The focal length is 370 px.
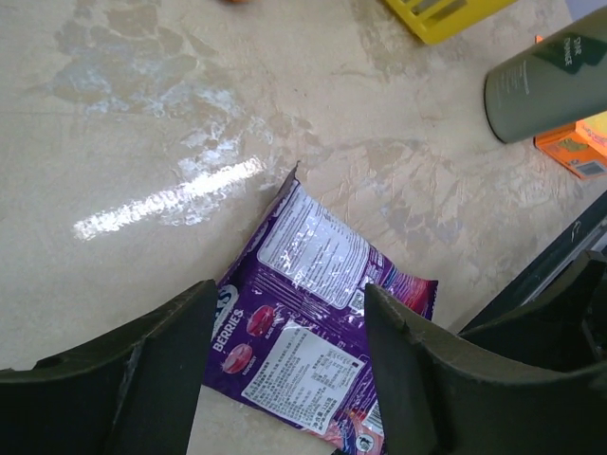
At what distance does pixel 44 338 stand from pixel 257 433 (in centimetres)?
12.6

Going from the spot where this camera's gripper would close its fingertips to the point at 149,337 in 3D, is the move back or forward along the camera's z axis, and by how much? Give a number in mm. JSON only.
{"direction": "back", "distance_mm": 60}

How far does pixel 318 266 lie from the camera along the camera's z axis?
0.217 m

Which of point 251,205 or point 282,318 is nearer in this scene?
point 282,318

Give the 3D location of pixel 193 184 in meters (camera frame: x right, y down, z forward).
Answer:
(-0.069, -0.028, 0.220)

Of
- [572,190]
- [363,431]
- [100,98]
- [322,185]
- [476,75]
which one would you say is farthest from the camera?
[572,190]

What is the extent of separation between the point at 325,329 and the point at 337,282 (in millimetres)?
28

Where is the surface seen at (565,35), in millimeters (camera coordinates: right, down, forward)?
(215, -164, 307)

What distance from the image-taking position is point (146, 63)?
0.708 ft

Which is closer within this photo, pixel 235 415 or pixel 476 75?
pixel 235 415

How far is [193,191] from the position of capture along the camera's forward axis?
219 mm

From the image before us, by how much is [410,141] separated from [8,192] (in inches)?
10.79

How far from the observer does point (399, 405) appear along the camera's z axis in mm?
91

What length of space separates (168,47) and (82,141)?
0.078 meters

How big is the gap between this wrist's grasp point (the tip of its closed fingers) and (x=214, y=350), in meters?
0.073

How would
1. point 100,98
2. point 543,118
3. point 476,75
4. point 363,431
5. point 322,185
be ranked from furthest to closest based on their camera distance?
1. point 476,75
2. point 543,118
3. point 322,185
4. point 363,431
5. point 100,98

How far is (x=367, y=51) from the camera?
303mm

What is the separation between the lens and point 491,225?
35.1 centimetres

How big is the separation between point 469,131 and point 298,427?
29.8 cm

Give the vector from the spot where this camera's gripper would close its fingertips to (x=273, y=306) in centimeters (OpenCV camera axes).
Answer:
(-1.2, 1.8, 5.7)

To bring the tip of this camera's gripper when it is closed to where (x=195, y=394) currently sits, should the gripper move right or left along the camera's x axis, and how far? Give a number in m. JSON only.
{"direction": "left", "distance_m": 0.029}

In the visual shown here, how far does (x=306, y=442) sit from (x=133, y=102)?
231mm

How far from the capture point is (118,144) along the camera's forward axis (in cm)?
20.3

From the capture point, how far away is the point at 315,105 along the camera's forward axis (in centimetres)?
27.0

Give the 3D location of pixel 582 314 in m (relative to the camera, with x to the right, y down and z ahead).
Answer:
(0.177, 0.054, 0.237)

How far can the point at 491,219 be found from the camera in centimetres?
35.2

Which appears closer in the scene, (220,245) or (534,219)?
(220,245)
